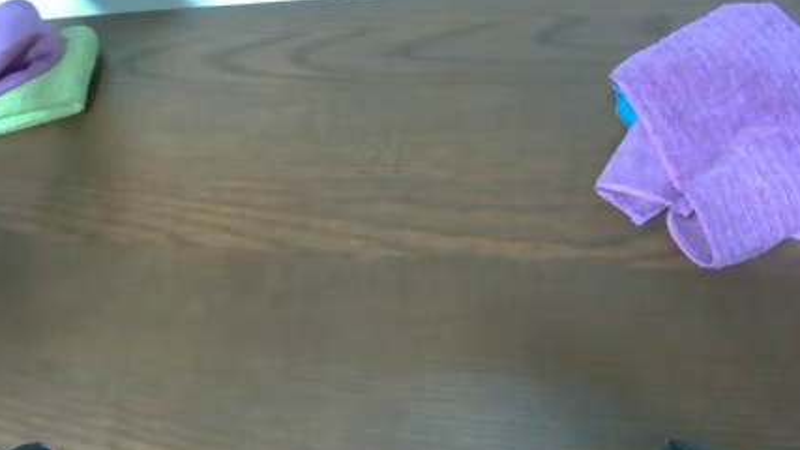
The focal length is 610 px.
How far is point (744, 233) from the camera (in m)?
0.38
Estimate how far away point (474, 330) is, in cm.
39.6
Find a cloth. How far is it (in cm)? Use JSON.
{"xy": [772, 150], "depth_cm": 38.4}
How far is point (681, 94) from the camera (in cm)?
40.1
